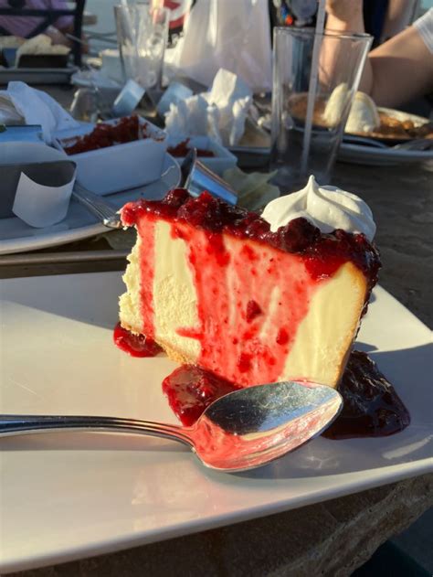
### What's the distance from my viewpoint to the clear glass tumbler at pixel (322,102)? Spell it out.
seventy-three centimetres

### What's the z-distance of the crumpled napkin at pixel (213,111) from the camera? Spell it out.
seventy-nine centimetres

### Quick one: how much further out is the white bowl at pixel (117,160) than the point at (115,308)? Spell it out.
thirteen centimetres

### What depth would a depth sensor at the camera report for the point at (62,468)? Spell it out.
forty-one centimetres

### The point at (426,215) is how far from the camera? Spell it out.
seventy-three centimetres

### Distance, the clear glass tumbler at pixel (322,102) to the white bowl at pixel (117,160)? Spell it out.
eighteen centimetres

